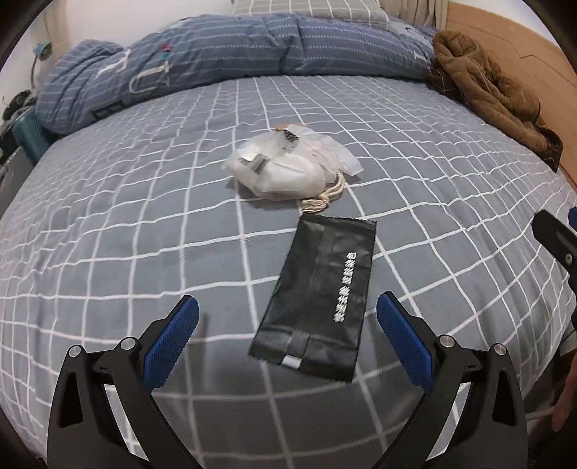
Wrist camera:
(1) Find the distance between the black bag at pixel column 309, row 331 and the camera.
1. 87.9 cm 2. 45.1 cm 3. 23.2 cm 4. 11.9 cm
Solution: 4
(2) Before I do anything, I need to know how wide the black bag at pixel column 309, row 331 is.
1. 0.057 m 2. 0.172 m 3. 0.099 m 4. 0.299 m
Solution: 1
